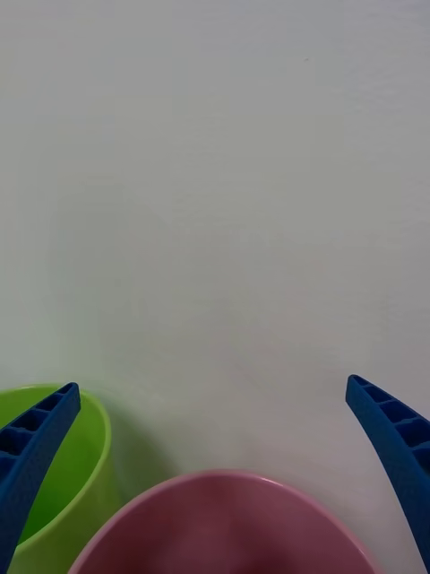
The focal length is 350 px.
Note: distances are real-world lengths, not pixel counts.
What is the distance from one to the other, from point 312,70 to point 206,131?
0.065m

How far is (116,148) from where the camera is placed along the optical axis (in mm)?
238

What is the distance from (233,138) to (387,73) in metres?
0.083

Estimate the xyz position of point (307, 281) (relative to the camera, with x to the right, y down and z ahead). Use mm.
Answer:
(58, -5, 212)

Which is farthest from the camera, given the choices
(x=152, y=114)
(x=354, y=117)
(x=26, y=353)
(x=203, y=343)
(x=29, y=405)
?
(x=26, y=353)

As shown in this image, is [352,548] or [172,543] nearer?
[352,548]

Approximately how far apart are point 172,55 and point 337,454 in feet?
0.924

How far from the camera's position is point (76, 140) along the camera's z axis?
0.251 meters

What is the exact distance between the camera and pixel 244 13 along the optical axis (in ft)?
0.607

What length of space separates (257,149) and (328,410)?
0.174 m

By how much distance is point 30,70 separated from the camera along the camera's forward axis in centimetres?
24.8

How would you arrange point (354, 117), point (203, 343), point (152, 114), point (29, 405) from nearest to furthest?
point (354, 117)
point (152, 114)
point (203, 343)
point (29, 405)

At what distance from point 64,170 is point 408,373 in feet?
0.893

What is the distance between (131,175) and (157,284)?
0.079 m

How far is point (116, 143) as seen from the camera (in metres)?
0.237

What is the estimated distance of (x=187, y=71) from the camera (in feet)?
0.668

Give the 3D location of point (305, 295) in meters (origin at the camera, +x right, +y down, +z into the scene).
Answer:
(0.057, 0.004, 0.216)

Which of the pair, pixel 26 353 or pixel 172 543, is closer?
pixel 172 543

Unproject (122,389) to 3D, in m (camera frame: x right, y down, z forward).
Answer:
(-0.083, 0.093, 0.327)

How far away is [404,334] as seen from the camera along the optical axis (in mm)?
198

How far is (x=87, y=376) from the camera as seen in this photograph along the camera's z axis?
13.52 inches

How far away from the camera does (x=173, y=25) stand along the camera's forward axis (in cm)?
20.0

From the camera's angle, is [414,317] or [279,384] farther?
[279,384]
